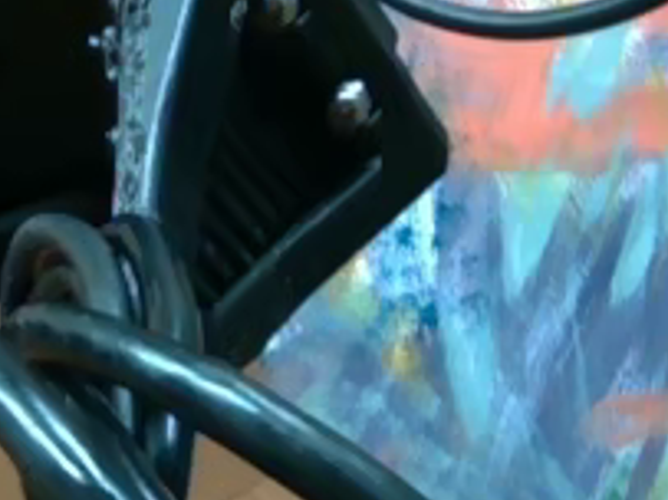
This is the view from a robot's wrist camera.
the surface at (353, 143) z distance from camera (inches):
7.1
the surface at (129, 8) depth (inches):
6.4
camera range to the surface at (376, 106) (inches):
7.1
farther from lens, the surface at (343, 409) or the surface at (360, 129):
surface at (343, 409)
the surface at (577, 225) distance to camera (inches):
42.4
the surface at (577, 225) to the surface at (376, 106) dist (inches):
36.3
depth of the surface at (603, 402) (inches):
44.8
